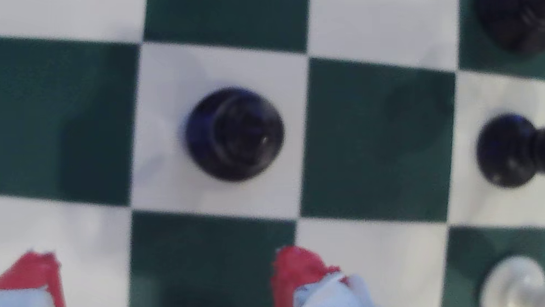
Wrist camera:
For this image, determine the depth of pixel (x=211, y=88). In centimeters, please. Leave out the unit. 15
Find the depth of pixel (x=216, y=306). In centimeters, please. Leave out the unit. 15
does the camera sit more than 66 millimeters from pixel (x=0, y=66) yes
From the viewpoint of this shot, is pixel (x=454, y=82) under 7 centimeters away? no
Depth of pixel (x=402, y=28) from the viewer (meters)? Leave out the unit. 0.15
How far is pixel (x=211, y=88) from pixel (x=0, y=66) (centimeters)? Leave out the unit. 5
